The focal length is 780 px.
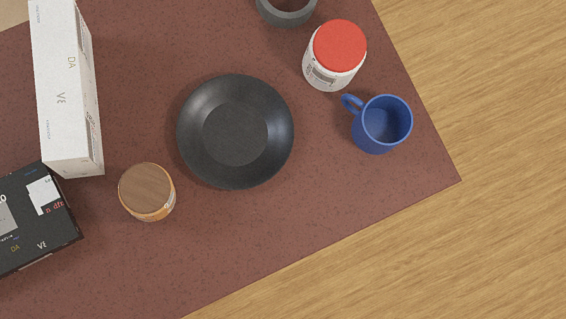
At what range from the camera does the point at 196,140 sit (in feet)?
3.907

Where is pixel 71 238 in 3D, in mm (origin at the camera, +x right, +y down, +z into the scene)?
(-300, 112, 1109)

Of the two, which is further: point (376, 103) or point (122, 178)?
point (376, 103)

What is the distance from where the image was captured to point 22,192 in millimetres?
1113

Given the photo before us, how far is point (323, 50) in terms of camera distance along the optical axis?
1.116 metres

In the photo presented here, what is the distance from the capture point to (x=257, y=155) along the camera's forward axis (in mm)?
1200

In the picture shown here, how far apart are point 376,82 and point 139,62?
37.2cm

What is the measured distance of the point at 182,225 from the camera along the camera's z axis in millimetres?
1177

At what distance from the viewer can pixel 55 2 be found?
1040mm

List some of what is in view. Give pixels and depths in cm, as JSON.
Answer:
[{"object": "jar", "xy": [334, 55], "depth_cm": 111.6}, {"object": "plate", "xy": [235, 131], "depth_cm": 120.3}, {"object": "box", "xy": [66, 89], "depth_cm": 102.3}]

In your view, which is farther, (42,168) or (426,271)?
(426,271)

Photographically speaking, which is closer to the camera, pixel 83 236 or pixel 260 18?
pixel 83 236

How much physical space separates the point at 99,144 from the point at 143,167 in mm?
117

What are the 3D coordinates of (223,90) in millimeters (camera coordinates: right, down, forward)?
(-92, -105, 1203)

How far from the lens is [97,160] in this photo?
110.6 centimetres

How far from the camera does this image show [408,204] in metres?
1.214

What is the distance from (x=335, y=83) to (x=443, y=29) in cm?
109.8

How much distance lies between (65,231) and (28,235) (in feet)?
0.169
